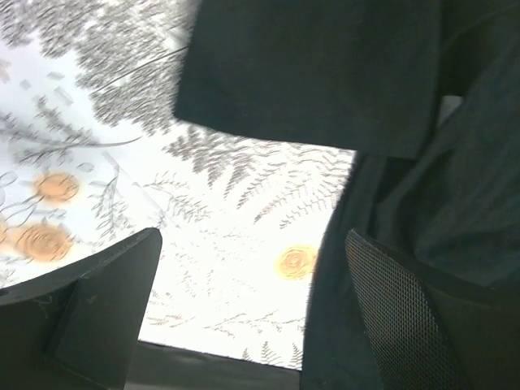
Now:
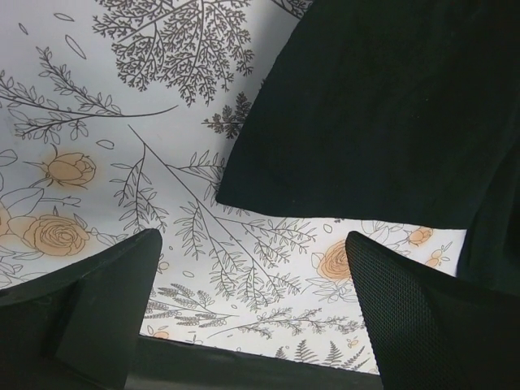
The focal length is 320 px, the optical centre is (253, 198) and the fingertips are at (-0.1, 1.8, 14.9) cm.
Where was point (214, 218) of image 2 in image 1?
[176, 226]
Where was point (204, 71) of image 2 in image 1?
[161, 110]
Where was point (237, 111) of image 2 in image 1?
[189, 139]
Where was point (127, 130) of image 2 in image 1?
[102, 156]
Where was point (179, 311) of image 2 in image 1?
[151, 312]
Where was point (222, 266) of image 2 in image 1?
[186, 268]
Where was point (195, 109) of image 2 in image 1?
[155, 139]
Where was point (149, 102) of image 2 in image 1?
[119, 135]
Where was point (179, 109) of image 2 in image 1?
[142, 139]
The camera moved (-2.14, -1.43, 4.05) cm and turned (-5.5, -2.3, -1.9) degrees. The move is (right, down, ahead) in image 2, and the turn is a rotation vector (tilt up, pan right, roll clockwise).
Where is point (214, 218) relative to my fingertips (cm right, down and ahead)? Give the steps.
In image 1: (176, 226)
Lens distortion: small
Without the rotation = (176, 226) rotated by (5.5, 2.3, 1.9) degrees = (189, 193)
Disparity in x = 189 - 214 = -25 px
Pixels from centre = 189 - 253 = -64 px
Depth = (focal length × move right - pixels from centre × move ahead) / disparity = (320 × (-2.14) - (-64) × 4.05) / (-25) = (-684.8 - (-259.2)) / (-25) = -425.6 / (-25) = 17.0 cm
Right of the camera = (x - centre x) × depth / focal length = (214 - 253) × 17.0 / 320 = -2.1 cm
Down from the camera = (y - centre y) × depth / focal length = (218 - 198) × 17.0 / 320 = 1.1 cm
Offset = (right, down, depth) - fingertips = (-2.1, 1.1, 17.0) - (-0.1, 1.8, 14.9) = (-2.0, -0.7, 2.1) cm
Between the fingers? no
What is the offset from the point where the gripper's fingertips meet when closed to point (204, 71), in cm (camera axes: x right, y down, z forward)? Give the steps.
In image 1: (161, 110)
Lens distortion: small
Without the rotation = (161, 110) rotated by (5.5, 2.3, 1.9) degrees = (176, 74)
Disparity in x = 176 - 204 = -28 px
Pixels from centre = 176 - 253 = -77 px
Depth = (focal length × move right - pixels from centre × move ahead) / disparity = (320 × (-2.14) - (-77) × 4.05) / (-28) = (-684.8 - (-311.85)) / (-28) = -372.95 / (-28) = 13.3 cm
Right of the camera = (x - centre x) × depth / focal length = (204 - 253) × 13.3 / 320 = -2.0 cm
Down from the camera = (y - centre y) × depth / focal length = (71 - 198) × 13.3 / 320 = -5.3 cm
Offset = (right, down, depth) - fingertips = (-2.0, -5.3, 13.3) - (-0.1, 1.8, 14.9) = (-1.9, -7.1, -1.6) cm
Between the fingers? no
